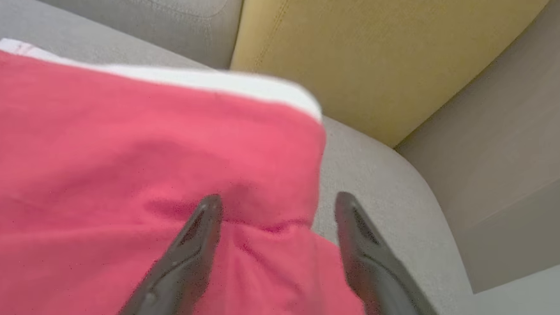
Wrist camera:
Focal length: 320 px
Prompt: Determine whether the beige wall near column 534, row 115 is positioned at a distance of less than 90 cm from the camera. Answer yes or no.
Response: yes

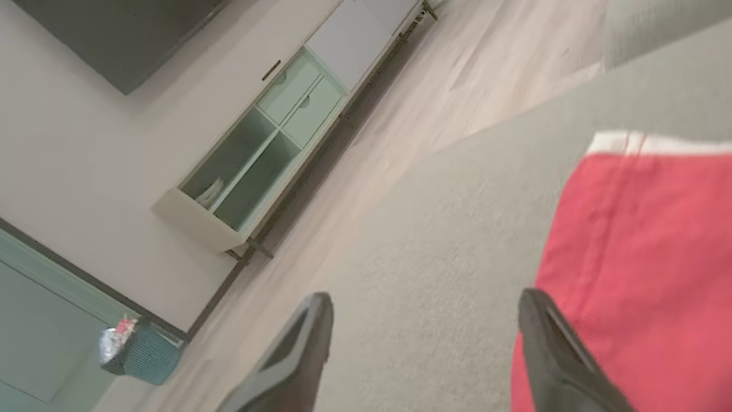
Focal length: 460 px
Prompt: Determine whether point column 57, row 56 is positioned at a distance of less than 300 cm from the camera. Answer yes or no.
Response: yes

